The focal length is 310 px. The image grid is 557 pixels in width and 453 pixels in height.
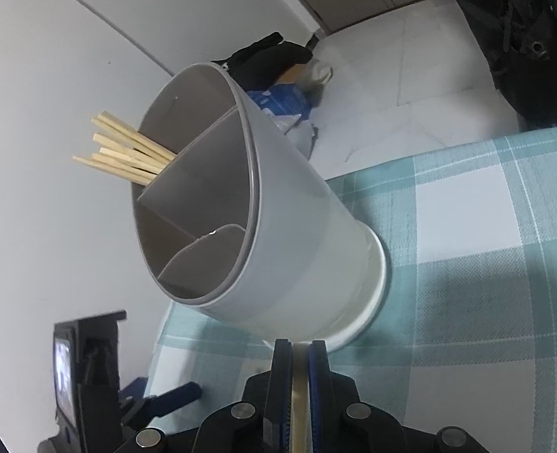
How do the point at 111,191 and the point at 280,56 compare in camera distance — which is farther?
the point at 280,56

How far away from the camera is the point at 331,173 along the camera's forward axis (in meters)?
1.043

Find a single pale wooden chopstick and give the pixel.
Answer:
(299,428)

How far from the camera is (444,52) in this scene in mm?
1060

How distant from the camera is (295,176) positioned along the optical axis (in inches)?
5.80

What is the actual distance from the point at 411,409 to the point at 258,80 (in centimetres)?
124.1

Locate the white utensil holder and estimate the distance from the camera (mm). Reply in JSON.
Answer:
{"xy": [292, 242], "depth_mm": 140}

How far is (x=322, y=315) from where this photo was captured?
0.168 m

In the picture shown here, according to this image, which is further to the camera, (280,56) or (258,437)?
(280,56)

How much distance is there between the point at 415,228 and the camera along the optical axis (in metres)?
0.209

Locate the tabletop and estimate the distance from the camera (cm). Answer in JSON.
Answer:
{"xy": [492, 242], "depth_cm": 16.1}

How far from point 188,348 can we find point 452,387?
0.865 feet

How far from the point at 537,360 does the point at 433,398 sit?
63 mm

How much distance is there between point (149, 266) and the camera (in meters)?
0.177

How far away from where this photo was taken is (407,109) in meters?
0.990

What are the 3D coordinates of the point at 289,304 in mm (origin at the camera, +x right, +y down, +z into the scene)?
(6, 40, 153)

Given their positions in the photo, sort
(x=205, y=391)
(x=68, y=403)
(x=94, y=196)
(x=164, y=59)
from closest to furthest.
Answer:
1. (x=68, y=403)
2. (x=205, y=391)
3. (x=94, y=196)
4. (x=164, y=59)

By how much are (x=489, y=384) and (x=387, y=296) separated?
0.091 metres

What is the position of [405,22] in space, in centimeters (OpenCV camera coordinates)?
(74.3, -130.9, 149.6)

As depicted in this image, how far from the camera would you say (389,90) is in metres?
1.132
